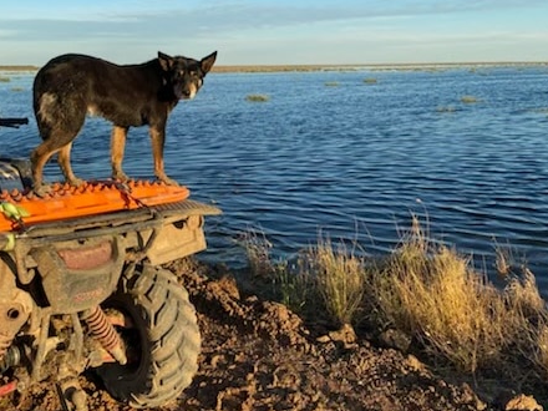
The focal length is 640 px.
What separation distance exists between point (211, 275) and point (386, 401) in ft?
12.6

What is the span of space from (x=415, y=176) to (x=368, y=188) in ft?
6.30

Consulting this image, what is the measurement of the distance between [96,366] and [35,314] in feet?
3.22

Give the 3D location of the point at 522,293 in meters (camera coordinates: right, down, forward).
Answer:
(2.70, 0.95, 7.03)

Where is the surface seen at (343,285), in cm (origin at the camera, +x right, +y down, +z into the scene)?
(75, 87, 696)

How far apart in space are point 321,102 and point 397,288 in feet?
116

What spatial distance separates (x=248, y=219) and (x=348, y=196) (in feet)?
9.08

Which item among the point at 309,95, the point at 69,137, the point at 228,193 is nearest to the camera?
the point at 69,137

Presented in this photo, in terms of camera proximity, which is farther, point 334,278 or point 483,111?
point 483,111

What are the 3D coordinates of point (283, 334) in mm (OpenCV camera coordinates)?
(86, 1207, 6006)

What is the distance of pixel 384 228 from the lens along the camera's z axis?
11.1 metres

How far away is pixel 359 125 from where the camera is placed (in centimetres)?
2748

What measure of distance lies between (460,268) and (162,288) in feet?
13.1

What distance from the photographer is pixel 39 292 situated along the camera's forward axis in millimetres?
3496

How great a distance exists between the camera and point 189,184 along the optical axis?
15.3 metres

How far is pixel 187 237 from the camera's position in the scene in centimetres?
410

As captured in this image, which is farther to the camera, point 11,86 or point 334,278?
point 11,86

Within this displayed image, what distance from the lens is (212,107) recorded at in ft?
126

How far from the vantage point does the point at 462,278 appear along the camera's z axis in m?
6.74

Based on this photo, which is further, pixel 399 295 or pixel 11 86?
pixel 11 86

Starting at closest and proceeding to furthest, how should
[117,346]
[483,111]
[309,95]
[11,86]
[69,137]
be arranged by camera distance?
[117,346], [69,137], [483,111], [309,95], [11,86]

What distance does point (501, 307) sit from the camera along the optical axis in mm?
6313

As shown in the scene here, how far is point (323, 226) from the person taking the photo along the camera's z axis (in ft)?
37.5
